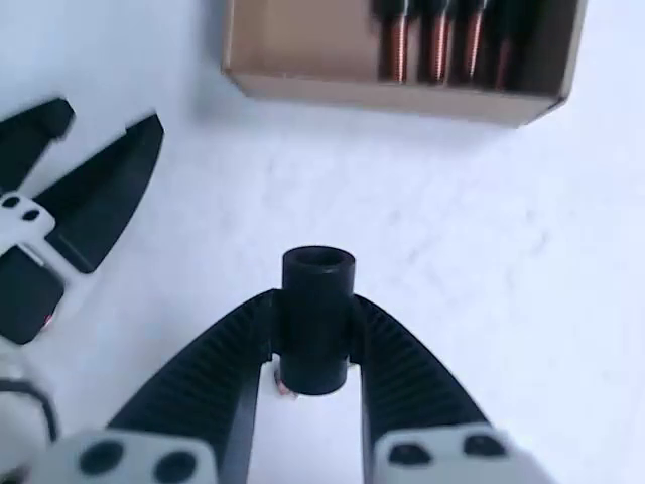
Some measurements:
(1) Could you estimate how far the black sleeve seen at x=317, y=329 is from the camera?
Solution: 128 mm
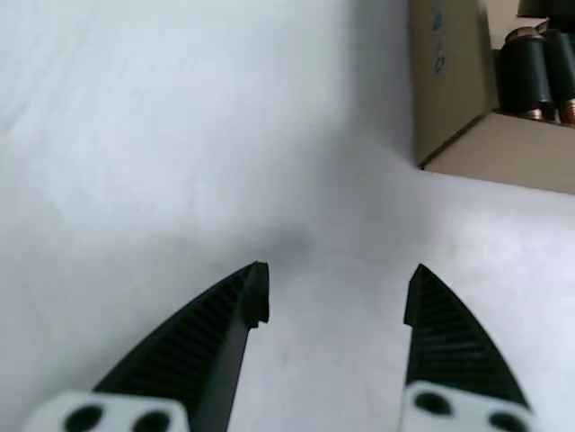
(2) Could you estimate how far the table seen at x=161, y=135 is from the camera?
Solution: 165 mm
